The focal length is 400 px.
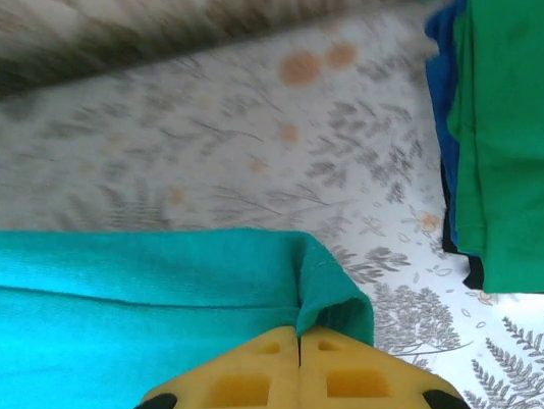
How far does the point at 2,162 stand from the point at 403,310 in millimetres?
423

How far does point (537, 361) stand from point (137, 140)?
0.380m

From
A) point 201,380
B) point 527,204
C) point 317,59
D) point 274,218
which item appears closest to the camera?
point 201,380

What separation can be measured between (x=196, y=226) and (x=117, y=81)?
0.622 ft

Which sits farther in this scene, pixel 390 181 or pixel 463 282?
pixel 390 181

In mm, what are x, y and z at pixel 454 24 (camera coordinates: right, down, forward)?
(121, -119, 253)

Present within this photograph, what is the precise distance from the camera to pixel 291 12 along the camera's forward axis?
0.391 meters

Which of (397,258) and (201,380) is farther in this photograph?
(397,258)

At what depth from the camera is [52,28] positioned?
38.8cm

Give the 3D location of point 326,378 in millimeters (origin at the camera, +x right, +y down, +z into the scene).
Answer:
(9, 30, 69)

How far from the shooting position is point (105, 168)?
0.394 meters

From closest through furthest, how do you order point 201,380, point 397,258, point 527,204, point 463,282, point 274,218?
point 201,380 < point 527,204 < point 463,282 < point 397,258 < point 274,218

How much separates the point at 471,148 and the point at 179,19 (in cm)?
30.1

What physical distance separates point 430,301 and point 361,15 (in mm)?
270

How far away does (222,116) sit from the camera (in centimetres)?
37.8

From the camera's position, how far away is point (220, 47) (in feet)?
1.325

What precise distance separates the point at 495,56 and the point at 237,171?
21.8 centimetres

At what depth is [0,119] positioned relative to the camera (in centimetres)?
44.6

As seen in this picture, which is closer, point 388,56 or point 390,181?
point 390,181

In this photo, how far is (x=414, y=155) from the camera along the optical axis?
322mm

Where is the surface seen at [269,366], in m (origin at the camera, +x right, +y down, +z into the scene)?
(0.000, 0.029, 0.073)

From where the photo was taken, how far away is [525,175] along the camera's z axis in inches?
8.68

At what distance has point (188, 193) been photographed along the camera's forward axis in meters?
0.364
